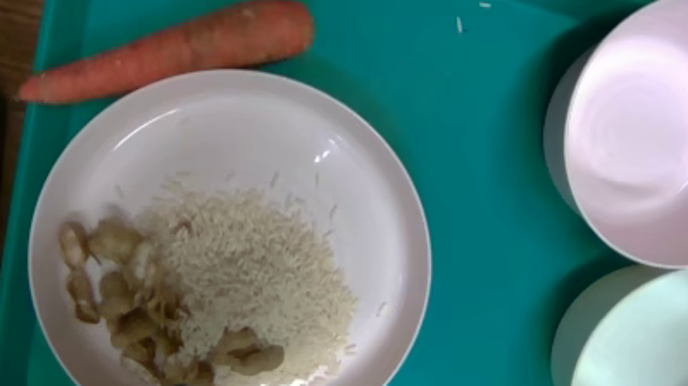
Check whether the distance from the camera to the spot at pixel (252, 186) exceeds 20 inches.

no

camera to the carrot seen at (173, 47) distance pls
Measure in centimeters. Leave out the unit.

23.7

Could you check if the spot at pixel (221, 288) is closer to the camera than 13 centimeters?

no

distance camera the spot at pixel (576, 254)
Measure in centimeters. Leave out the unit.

29.7

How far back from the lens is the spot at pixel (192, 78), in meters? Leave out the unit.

0.243

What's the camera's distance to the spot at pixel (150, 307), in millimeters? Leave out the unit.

254

